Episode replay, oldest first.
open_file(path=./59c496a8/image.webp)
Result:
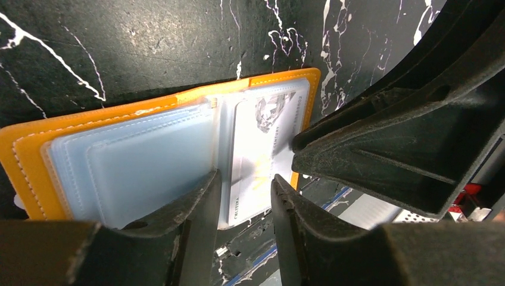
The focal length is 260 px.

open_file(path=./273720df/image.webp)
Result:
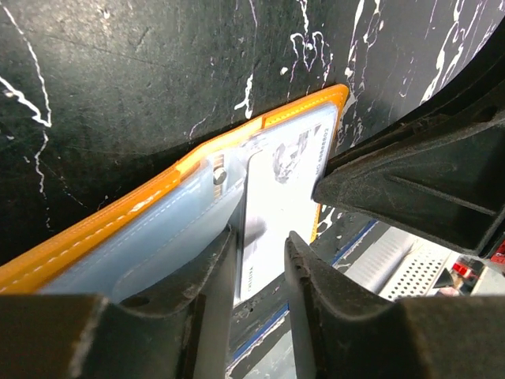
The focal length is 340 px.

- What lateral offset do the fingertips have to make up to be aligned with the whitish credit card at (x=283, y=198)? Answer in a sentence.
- I need to move sideways to line up with the whitish credit card at (x=283, y=198), and the move is 1.2 cm to the right.
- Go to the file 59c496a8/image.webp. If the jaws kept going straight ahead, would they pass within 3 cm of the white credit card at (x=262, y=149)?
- yes
